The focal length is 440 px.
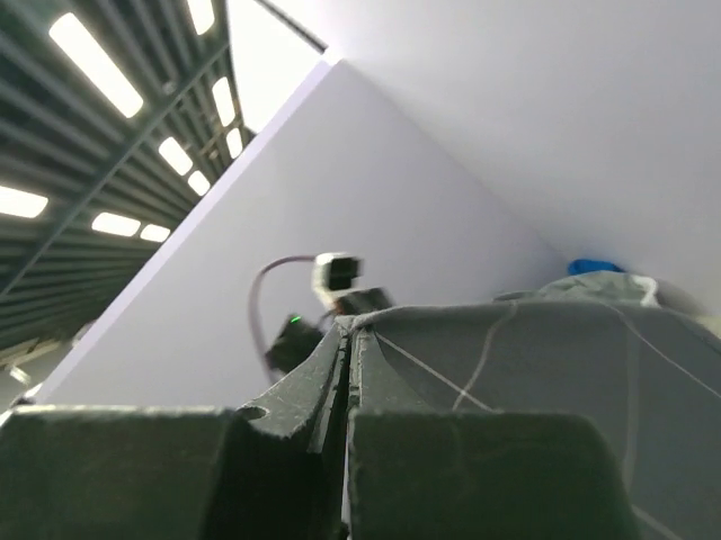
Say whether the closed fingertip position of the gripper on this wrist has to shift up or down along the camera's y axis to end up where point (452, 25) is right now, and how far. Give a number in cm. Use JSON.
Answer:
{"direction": "up", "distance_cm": 38.8}

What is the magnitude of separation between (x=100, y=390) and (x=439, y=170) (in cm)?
87.1

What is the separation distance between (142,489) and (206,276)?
3.159 feet

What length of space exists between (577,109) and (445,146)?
0.405 meters

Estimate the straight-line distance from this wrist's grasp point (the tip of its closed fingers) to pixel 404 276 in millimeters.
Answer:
879

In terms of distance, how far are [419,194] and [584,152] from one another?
15.27 inches

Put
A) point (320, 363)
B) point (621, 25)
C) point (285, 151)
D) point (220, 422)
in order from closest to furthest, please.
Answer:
1. point (220, 422)
2. point (320, 363)
3. point (621, 25)
4. point (285, 151)

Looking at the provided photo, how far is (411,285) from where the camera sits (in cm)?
102.7

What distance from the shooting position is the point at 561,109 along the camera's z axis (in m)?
0.667

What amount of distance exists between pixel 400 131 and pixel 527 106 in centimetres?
35.3

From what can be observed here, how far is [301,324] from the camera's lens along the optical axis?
561 millimetres

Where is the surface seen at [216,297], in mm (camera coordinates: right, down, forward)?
(-325, 64, 940)

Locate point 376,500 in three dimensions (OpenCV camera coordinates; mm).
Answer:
(0, 16, 30)

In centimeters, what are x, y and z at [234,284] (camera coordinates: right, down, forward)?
(-28.8, 3.5, 94.6)

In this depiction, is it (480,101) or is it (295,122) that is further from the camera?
(295,122)

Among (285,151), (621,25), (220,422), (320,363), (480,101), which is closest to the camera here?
(220,422)

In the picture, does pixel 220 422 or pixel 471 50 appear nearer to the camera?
pixel 220 422

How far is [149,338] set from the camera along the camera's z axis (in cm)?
91.6

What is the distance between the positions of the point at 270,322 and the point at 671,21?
83.5 centimetres

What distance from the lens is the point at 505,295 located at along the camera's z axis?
1061 mm

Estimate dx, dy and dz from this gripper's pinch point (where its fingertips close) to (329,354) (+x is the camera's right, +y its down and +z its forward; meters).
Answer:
(-0.004, 0.003, -0.041)

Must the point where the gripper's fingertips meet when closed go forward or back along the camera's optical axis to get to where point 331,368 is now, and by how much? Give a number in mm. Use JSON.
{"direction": "back", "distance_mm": 51}

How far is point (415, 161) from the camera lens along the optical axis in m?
1.021

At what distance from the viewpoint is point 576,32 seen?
1.756 feet

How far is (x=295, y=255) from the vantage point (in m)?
0.971

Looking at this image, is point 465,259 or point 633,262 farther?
point 465,259

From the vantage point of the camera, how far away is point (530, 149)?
812 mm
